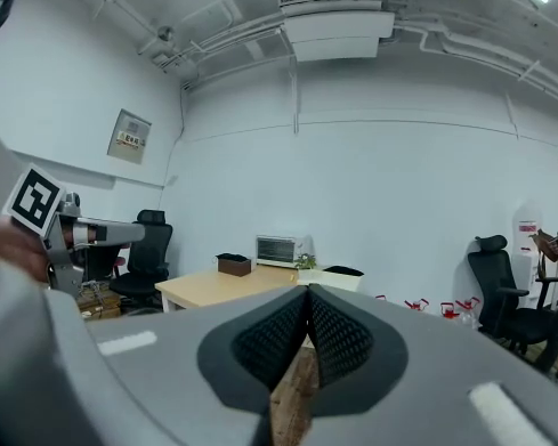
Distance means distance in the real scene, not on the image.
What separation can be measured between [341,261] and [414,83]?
1972mm

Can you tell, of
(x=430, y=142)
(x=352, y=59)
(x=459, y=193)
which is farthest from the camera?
(x=352, y=59)

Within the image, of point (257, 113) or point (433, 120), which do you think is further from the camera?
point (257, 113)

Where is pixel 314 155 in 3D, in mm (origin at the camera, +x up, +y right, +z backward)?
(630, 321, -1510)

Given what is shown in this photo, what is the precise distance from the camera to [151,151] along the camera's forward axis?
1909mm

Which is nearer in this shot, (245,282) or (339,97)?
(245,282)

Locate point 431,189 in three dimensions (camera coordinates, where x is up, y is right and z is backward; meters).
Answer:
(0.259, 1.298, -1.110)

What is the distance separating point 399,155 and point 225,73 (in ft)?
8.208

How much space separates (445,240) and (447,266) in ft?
0.787

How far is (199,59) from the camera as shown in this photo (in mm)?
1594

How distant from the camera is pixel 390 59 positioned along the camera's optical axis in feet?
3.781

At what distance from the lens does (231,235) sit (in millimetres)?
1861

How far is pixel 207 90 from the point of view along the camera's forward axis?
2043 mm

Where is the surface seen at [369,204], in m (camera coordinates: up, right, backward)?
(0.147, 0.763, -1.333)

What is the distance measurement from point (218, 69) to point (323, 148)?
2007 mm

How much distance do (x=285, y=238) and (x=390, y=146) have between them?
1.231 meters

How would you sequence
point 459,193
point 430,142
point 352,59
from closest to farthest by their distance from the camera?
point 459,193 < point 430,142 < point 352,59

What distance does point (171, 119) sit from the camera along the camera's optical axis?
203.9 cm

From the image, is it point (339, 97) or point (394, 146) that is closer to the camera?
point (394, 146)

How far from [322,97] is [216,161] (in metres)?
1.388

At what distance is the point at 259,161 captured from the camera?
172.4 centimetres

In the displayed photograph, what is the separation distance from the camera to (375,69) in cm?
123.2

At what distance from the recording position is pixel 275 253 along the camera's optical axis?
1381mm
